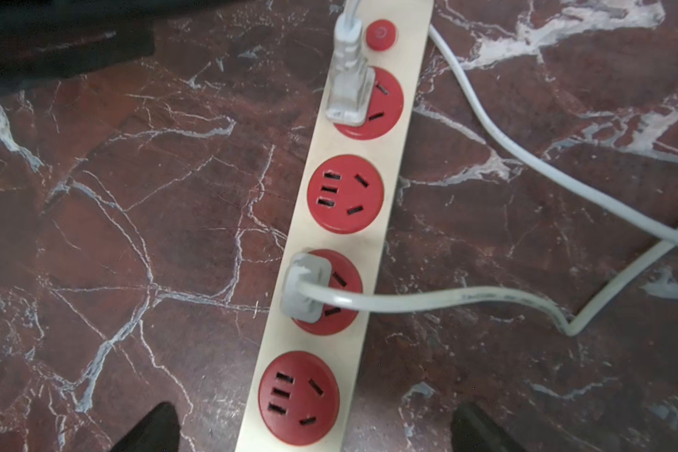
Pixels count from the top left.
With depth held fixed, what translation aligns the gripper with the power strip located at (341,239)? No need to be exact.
Getting the TCP in line with the power strip located at (341,239) takes 1 centimeter right and 2 centimeters up.
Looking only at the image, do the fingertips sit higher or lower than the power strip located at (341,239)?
The fingertips are lower in the image.
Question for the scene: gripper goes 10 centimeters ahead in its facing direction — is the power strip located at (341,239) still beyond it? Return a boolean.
False
